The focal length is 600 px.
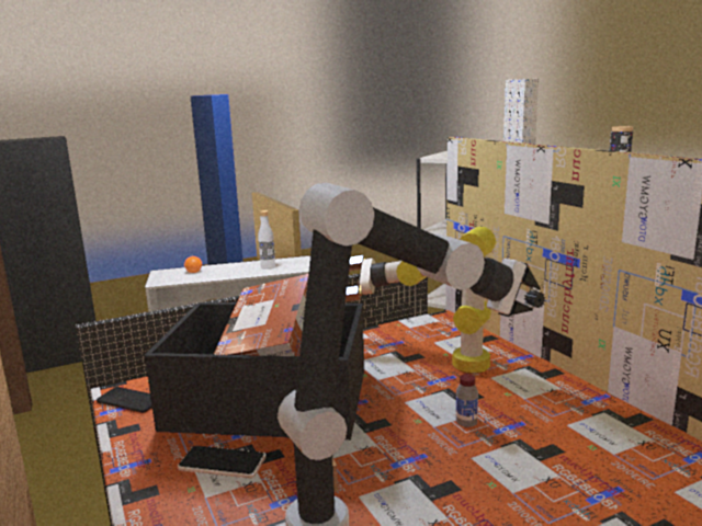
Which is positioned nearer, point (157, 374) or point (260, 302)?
point (157, 374)

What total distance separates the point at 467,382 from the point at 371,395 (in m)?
0.245

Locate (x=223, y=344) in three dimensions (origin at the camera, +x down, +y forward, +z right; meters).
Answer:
(0.163, 1.194, -0.255)

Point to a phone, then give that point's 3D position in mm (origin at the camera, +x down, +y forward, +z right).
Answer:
(222,461), at (364, 1092, -236)

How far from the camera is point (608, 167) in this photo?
4.014 feet

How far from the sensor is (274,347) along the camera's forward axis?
1.137 m

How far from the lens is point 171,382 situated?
1173 mm

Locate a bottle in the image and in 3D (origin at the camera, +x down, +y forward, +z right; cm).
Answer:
(466,401), at (27.1, 118.4, 22.5)

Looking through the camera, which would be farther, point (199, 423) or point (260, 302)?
point (260, 302)

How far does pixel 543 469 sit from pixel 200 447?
0.627m

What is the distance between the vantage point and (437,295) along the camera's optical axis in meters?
2.739

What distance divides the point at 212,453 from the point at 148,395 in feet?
0.994

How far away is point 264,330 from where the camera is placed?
1.188 m

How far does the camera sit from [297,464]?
87.5 centimetres

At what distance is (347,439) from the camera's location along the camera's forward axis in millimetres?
1165

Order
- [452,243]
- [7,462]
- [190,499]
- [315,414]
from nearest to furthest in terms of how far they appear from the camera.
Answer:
[315,414] → [452,243] → [190,499] → [7,462]

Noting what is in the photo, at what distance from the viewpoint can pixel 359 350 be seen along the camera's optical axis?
1.320 meters

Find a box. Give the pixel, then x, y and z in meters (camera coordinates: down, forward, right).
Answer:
[267, 320], at (0.117, 1.215, -0.170)

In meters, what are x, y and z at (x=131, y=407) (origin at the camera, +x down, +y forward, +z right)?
(0.314, 1.293, -0.478)

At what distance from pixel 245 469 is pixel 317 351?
1.234 ft
